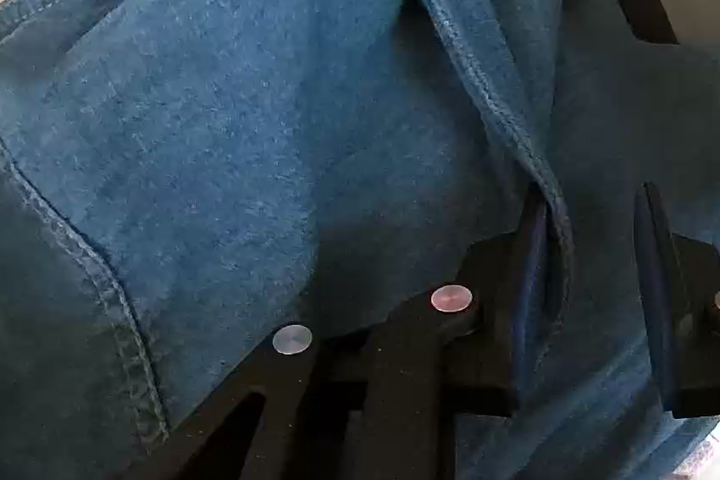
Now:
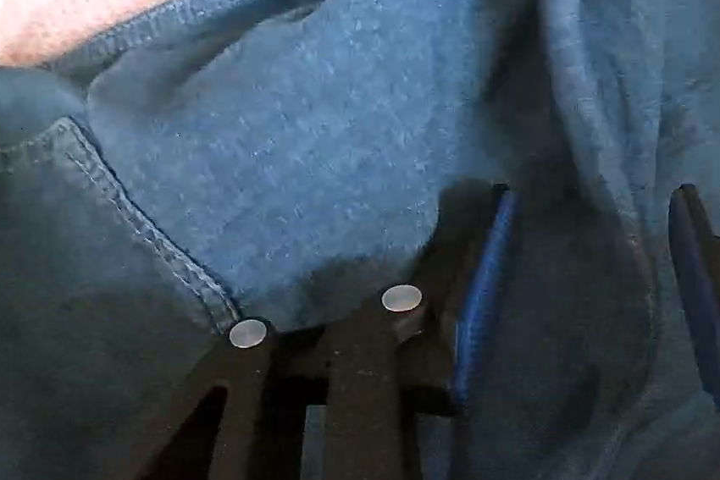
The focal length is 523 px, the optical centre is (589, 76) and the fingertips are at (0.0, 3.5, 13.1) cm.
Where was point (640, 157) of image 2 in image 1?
[540, 129]
